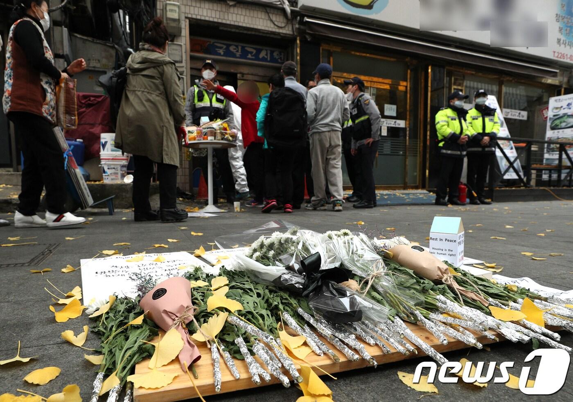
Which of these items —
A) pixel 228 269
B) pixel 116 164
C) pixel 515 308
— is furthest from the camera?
pixel 116 164

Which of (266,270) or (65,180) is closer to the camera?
(266,270)

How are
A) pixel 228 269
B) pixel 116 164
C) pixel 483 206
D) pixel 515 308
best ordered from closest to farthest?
pixel 515 308 → pixel 228 269 → pixel 116 164 → pixel 483 206

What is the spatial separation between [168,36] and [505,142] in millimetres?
8620

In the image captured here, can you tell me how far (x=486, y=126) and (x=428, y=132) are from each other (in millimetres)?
2850

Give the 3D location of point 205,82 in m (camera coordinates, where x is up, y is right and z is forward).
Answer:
(1.55, -1.05, 5.03)

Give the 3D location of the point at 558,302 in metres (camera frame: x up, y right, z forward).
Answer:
(-0.36, 0.96, 1.36)

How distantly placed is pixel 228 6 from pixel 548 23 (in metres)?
11.2

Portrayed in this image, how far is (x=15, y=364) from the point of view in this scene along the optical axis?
104cm

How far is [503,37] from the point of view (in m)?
7.93

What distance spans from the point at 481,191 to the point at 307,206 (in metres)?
3.88

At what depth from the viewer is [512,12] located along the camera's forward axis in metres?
6.77

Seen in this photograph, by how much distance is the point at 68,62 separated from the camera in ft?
21.2

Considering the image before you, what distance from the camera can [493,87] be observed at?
11.9m

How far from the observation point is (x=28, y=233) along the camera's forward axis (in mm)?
3357

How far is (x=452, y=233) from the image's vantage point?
1.80 metres

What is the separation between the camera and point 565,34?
533 inches

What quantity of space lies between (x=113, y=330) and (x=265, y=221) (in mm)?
3293

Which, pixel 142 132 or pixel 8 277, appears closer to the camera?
pixel 8 277

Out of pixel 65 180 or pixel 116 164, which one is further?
pixel 116 164

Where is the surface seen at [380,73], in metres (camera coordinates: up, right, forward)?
(3.27, 2.42, 9.88)

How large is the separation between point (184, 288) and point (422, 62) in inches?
417

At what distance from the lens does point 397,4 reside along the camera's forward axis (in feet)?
31.8
